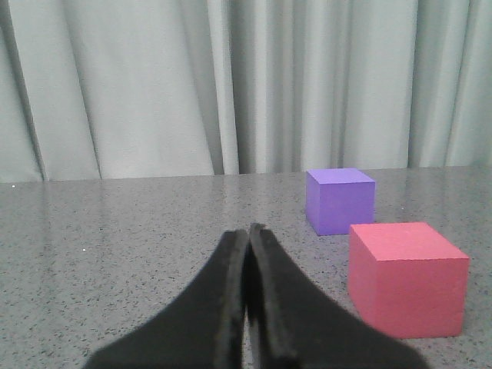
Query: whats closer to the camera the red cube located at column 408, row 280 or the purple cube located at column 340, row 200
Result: the red cube
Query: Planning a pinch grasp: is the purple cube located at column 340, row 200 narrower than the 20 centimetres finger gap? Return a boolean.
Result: true
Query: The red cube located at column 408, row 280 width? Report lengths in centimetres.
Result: 8.4 centimetres
